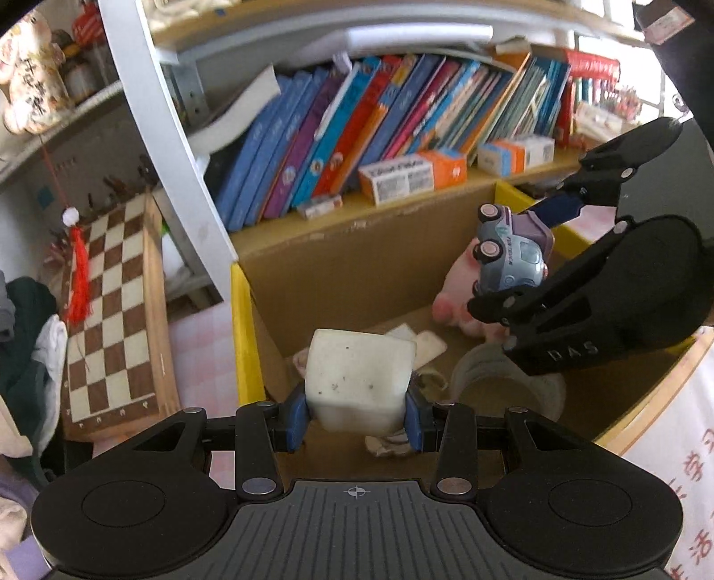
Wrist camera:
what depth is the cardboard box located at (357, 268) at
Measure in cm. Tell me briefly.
27.1 centimetres or so.
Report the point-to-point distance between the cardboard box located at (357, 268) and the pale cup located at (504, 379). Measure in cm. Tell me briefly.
Roughly 15.3 centimetres.
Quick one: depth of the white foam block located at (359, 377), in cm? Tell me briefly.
Maybe 13.7 centimetres.
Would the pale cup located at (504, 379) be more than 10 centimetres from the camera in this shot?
Yep
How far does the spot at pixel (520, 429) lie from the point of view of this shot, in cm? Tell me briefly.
The camera is 7.9 centimetres from the spot at pixel (520, 429).
